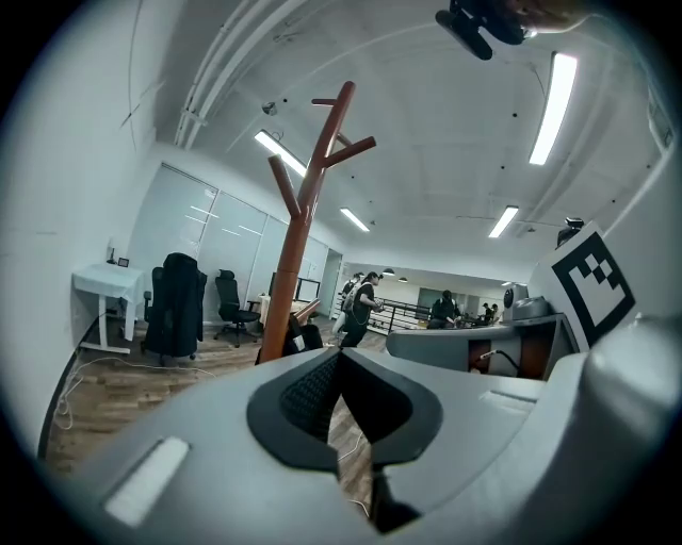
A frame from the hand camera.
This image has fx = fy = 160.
The camera depth at the spot at (481, 263) is 3.62 metres.
When the spot at (340, 166) and the spot at (325, 303) are compared by distance to the camera, the closer is the spot at (340, 166).
For the spot at (245, 203) versus the spot at (264, 226), closer to the camera is the spot at (245, 203).
